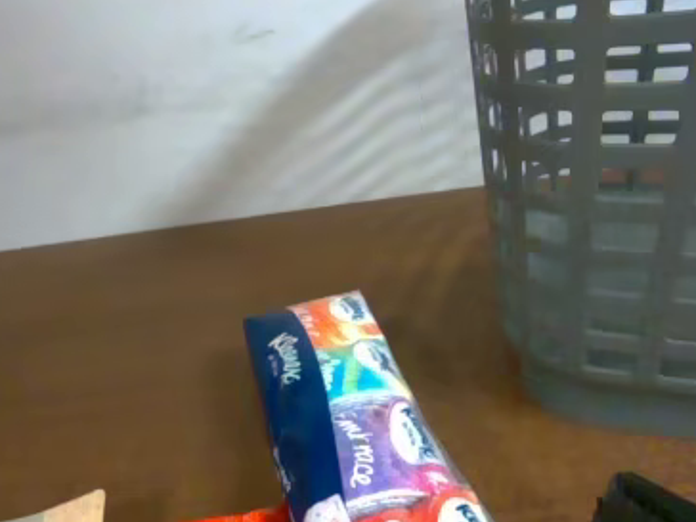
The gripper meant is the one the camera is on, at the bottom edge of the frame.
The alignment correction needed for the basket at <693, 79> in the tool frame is 0.130 metres to the right and 0.046 metres up.
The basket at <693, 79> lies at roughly 0.202 metres from the camera.
